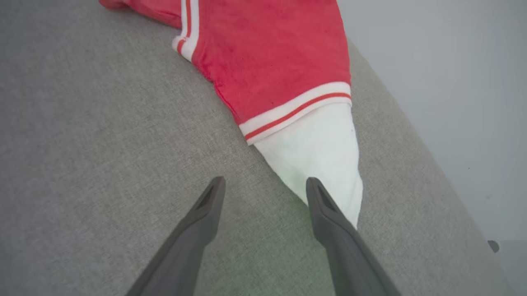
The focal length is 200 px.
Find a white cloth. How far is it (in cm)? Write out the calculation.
Pixel: (311, 149)
Edge pixels: (299, 119), (357, 223)
Apparent size = sqrt((357 - 299)**2 + (223 - 119)**2) = 119 px
Actual size ~ 8.4 cm
Depth = focal length * actual size / apparent size = 200 * 8.4 / 119 = 14.1 cm
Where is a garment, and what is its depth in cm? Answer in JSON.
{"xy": [264, 46], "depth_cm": 15.6}
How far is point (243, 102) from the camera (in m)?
0.149
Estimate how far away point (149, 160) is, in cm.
13.0
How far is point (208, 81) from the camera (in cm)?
15.7
